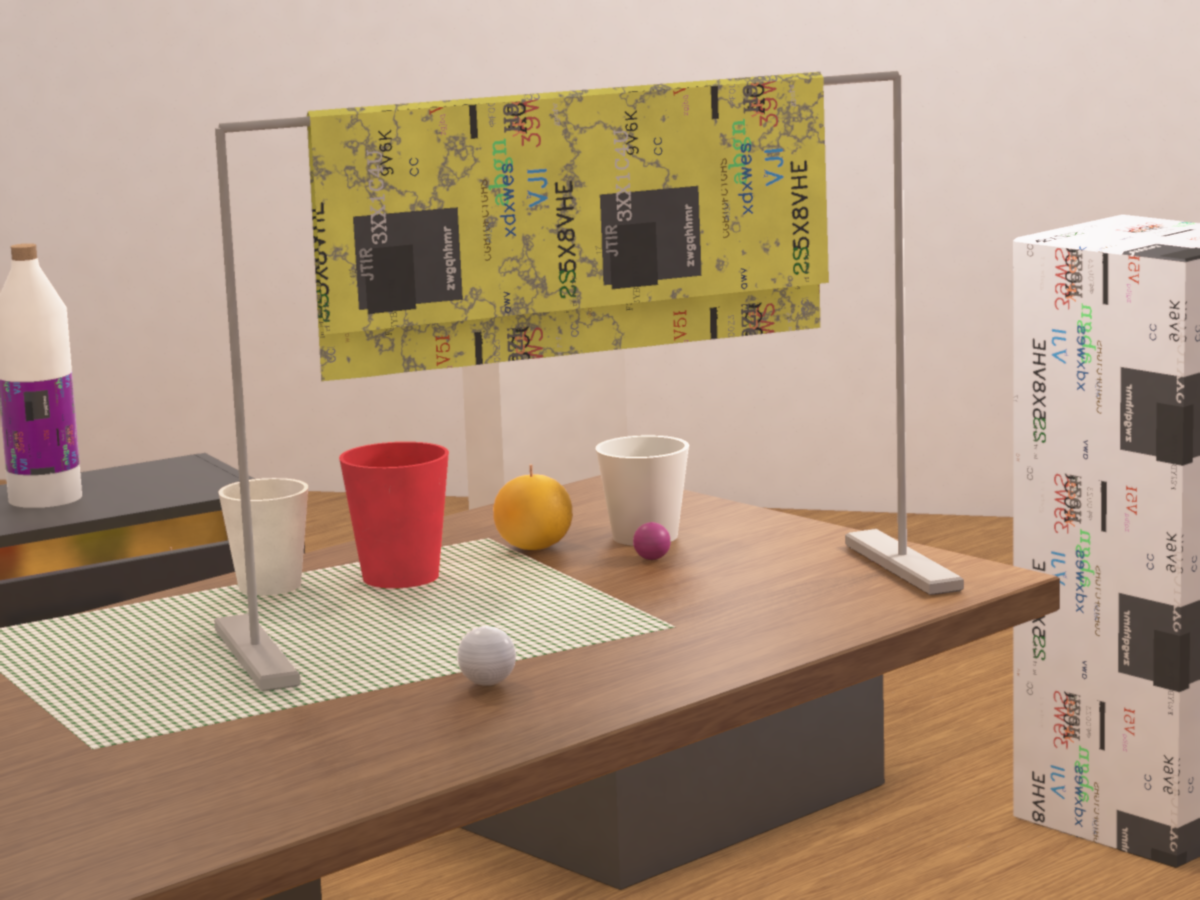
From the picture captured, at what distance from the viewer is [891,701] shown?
447.9 centimetres

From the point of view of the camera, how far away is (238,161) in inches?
227.98

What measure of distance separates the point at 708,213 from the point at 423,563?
378 millimetres

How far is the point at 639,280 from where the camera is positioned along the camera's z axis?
2.125 m

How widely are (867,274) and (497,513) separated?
3229 millimetres

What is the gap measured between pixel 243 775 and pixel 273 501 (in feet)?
1.365

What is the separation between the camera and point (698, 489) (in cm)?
569.1

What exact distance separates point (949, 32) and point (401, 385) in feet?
4.465

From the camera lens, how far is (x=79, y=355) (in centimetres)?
600.0

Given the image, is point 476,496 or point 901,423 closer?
point 901,423

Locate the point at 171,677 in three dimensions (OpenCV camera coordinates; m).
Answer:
(-0.317, 0.168, 2.060)

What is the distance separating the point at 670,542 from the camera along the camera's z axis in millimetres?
2312

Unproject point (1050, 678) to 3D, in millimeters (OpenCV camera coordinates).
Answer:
(627, 318, 3869)

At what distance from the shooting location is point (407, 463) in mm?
2309

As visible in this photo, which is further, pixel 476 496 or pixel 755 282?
pixel 476 496

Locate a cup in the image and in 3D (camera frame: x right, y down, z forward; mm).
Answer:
(397, 510), at (-163, 49, 2238)

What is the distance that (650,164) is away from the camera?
211.0 cm

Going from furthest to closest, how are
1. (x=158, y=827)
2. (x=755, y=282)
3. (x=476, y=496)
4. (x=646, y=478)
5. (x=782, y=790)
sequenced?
(x=476, y=496)
(x=782, y=790)
(x=646, y=478)
(x=755, y=282)
(x=158, y=827)
